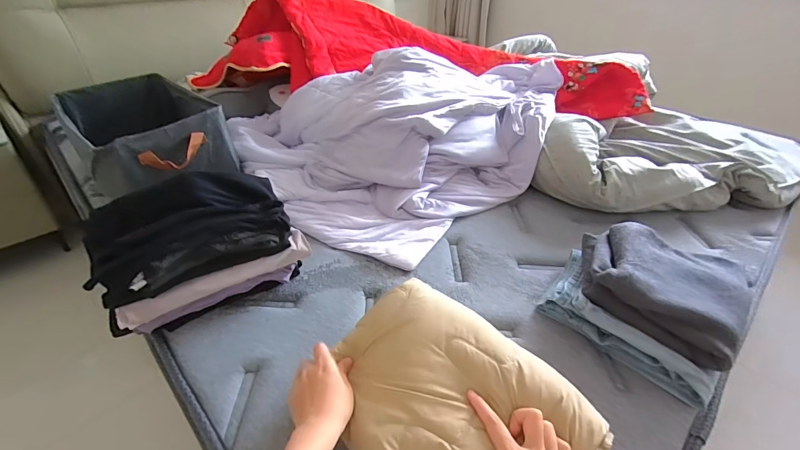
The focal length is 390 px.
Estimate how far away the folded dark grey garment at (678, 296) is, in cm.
62.4
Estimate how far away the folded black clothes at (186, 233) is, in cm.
64.5
